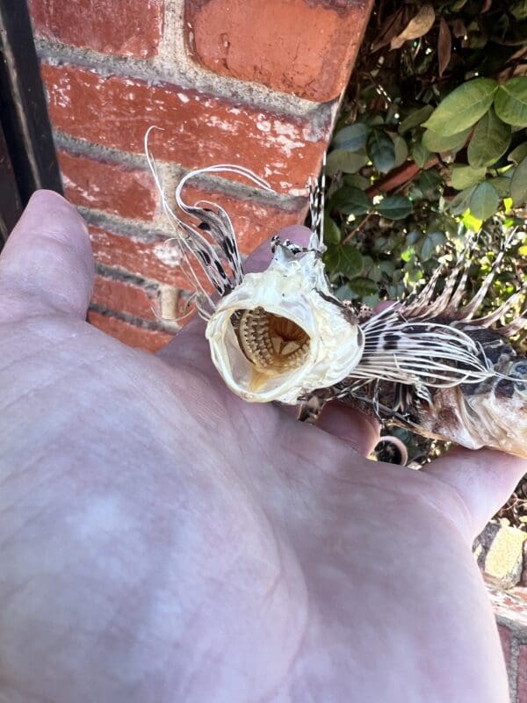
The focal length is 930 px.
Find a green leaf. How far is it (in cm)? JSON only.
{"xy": [463, 106], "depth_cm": 57.1}
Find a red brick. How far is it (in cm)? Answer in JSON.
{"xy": [184, 126], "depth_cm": 64.4}
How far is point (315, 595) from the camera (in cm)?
51.1
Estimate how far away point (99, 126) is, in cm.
66.1
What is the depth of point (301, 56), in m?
0.58
